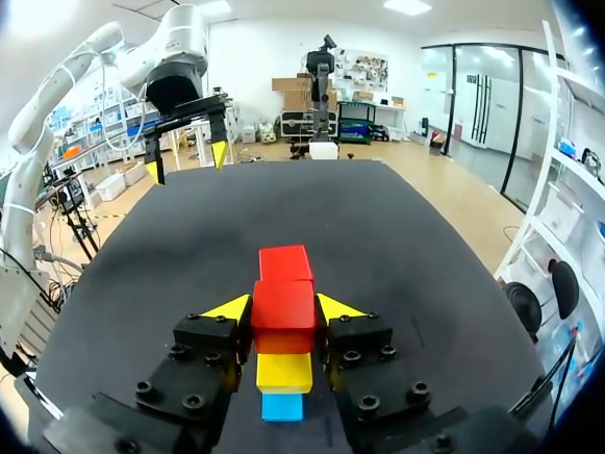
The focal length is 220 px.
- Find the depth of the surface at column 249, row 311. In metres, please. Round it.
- 0.10 metres
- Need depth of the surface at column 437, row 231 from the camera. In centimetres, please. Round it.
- 35 centimetres
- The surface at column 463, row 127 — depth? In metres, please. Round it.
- 2.84 metres
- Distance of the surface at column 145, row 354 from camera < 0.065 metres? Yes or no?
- no
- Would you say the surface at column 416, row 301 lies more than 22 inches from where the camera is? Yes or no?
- no
